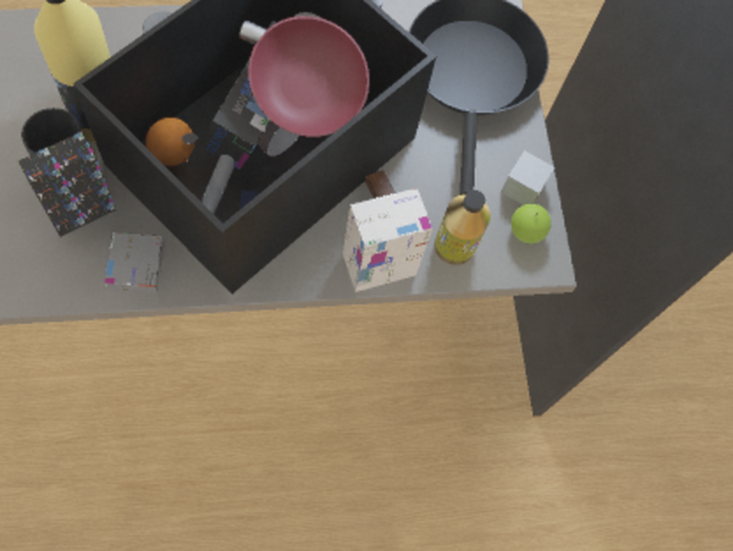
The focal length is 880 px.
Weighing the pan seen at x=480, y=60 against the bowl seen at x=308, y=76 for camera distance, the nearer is the bowl.
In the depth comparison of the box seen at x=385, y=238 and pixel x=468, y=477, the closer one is the box seen at x=385, y=238.
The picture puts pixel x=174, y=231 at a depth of 131 cm.
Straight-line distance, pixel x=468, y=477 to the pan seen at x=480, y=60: 106 cm.
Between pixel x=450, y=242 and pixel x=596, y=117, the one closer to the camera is pixel x=450, y=242.
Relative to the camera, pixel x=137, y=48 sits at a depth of 121 cm.
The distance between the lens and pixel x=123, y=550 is 200 cm.
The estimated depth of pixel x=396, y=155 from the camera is 143 cm.
